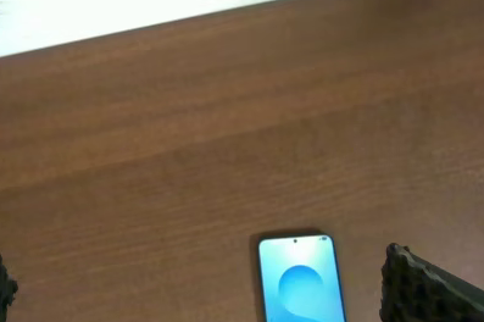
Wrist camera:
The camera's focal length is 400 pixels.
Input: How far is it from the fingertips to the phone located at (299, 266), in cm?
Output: The phone located at (299, 266) is located 31.5 centimetres from the end effector's fingertips.
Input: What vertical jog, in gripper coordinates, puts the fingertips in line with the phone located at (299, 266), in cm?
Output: The TCP, moving up or down in the gripper's own frame to center on the phone located at (299, 266), needs to go 20.9 centimetres down.
